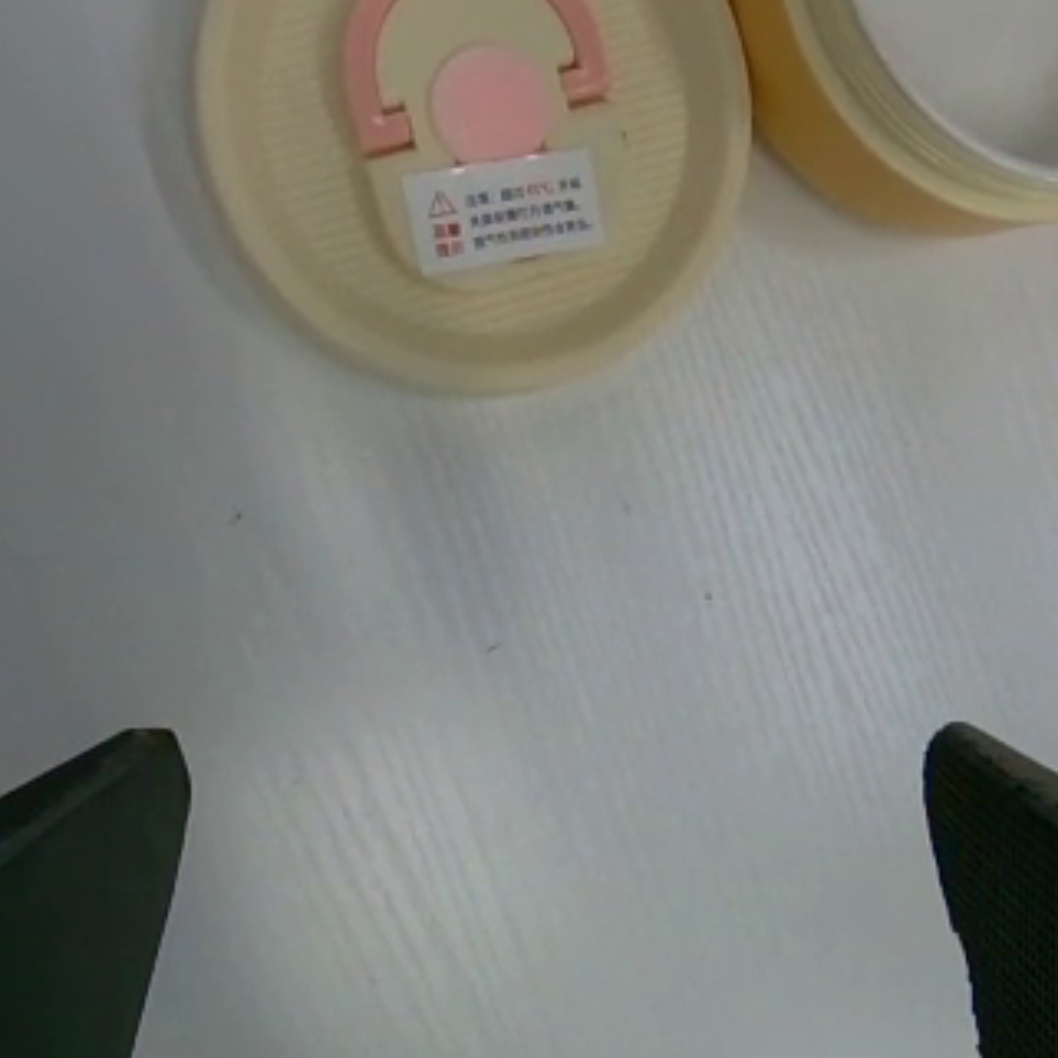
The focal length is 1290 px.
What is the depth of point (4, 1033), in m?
0.104
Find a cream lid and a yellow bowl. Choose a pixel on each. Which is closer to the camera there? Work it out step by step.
Cream lid: pixel (472, 100), depth ≈ 25.8 cm
Yellow bowl: pixel (1029, 1), depth ≈ 30.5 cm
Compare the depths: 25.8 < 30.5
Closer to the camera: cream lid
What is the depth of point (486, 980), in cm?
29.6
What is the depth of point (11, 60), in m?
0.250
